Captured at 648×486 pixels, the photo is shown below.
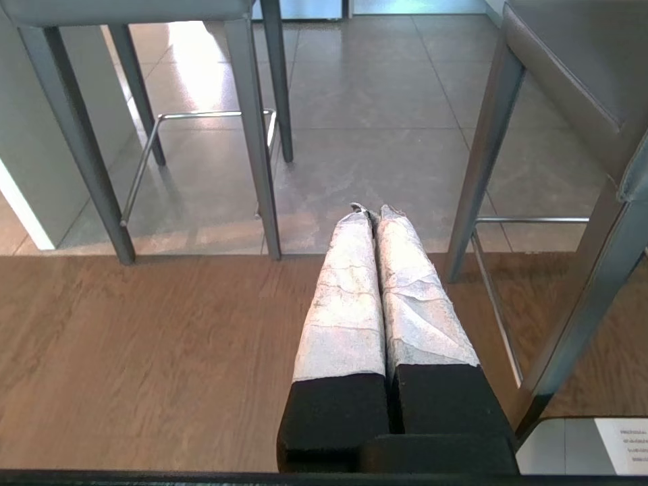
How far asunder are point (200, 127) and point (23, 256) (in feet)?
2.251

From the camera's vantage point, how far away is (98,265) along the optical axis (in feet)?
3.351

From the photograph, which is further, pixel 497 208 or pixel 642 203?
pixel 497 208

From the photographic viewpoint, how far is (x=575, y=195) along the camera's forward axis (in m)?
1.168

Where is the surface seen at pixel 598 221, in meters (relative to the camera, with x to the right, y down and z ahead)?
(0.244, -0.020, 0.378)

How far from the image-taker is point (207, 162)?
133.1 centimetres

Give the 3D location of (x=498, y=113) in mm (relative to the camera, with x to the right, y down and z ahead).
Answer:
(272, -203, 670)

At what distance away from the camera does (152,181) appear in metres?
1.268

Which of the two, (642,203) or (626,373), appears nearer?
(642,203)

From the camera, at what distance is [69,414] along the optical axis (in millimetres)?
764

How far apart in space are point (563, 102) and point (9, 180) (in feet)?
3.344

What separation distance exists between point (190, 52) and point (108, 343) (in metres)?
1.571

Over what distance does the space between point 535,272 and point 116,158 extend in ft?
4.034

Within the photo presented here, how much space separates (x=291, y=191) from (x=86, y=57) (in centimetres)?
66.4

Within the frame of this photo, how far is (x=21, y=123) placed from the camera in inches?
37.12

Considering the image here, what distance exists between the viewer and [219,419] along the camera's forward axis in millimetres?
754

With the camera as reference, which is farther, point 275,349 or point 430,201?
point 430,201

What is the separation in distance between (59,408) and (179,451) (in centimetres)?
24.7

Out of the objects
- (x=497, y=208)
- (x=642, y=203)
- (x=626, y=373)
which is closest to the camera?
(x=642, y=203)

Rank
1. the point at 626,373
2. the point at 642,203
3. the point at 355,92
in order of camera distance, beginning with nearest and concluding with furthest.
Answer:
the point at 642,203, the point at 626,373, the point at 355,92

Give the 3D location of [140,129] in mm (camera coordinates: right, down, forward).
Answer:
(-631, -391, 1502)

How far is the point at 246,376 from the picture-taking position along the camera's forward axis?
812 millimetres

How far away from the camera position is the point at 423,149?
4.454ft
